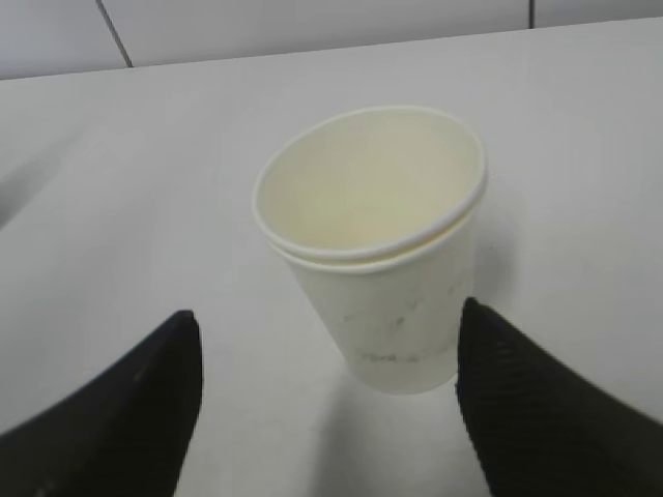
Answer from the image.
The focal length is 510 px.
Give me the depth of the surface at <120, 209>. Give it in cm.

34.5 centimeters.

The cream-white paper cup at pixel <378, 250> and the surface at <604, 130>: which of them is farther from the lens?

The surface at <604, 130>.

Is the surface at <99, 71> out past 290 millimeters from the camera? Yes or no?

Yes.

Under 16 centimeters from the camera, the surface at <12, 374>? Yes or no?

No.

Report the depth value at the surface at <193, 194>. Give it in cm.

33.8 centimeters.

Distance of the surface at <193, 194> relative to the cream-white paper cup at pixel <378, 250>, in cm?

23.3 centimeters.

